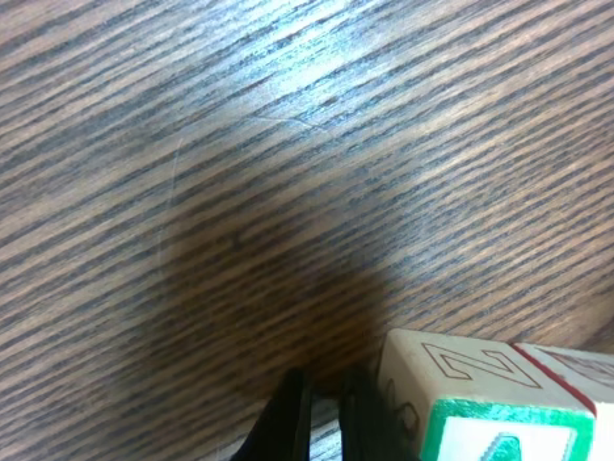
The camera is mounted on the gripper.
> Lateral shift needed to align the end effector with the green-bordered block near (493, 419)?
30 millimeters to the right
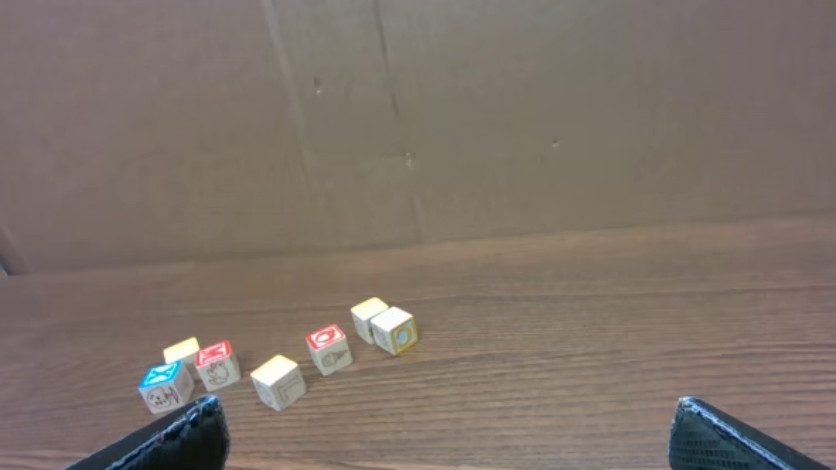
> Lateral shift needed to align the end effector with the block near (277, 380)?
139 millimeters to the left
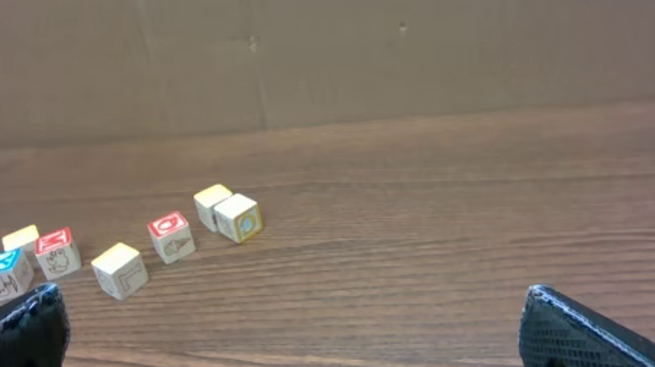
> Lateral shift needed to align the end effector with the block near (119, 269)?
139 millimeters to the left
